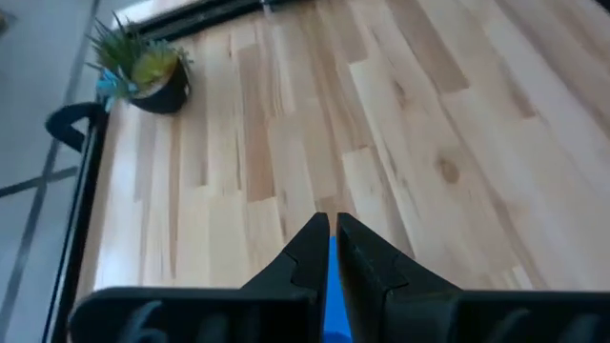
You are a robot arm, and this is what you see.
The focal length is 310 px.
**Question:** Could you figure out which of the spot at pixel (456, 267) and the spot at pixel (111, 239) is farther away?
**Answer:** the spot at pixel (111, 239)

**Question:** How far off is the spot at pixel (456, 267) from the spot at pixel (111, 239)?
**Answer:** about 42.0 centimetres

**Question:** Which is farther out, the spot at pixel (414, 326) or the spot at pixel (140, 44)?
**Answer:** the spot at pixel (140, 44)

**Question:** Any idea how far the spot at pixel (140, 44) is from the spot at pixel (413, 54)?
**Answer:** about 39.1 centimetres

